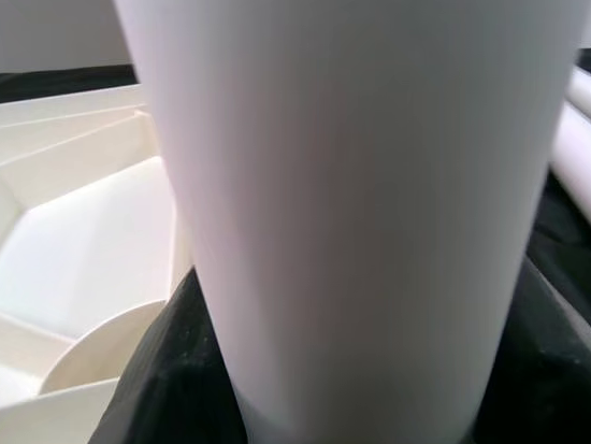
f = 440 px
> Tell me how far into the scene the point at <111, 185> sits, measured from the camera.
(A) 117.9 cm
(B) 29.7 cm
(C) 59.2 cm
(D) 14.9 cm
B
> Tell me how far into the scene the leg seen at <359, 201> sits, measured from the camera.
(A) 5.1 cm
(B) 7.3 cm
A
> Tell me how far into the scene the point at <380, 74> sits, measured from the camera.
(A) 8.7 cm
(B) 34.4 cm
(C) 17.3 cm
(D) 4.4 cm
D
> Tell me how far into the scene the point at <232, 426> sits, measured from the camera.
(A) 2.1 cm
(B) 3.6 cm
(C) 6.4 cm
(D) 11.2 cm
C
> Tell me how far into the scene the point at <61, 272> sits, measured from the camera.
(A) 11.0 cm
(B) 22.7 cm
B
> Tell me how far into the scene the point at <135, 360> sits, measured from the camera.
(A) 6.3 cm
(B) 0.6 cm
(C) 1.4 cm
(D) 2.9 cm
A
